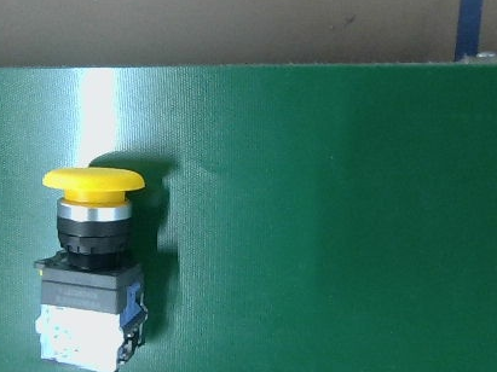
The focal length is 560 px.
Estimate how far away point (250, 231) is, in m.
0.230
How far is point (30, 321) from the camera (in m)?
0.254
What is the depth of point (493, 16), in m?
0.264
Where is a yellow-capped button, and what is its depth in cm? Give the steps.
Pixel: (93, 186)
Edge pixels: (43, 183), (139, 188)
Size in the image = sqrt((139 - 43)**2 + (188 - 183)**2) = 96 px
Physical size ~ 3.7 cm
Depth = focal length * physical size / size in the image = 560 * 3.7 / 96 = 21.6 cm
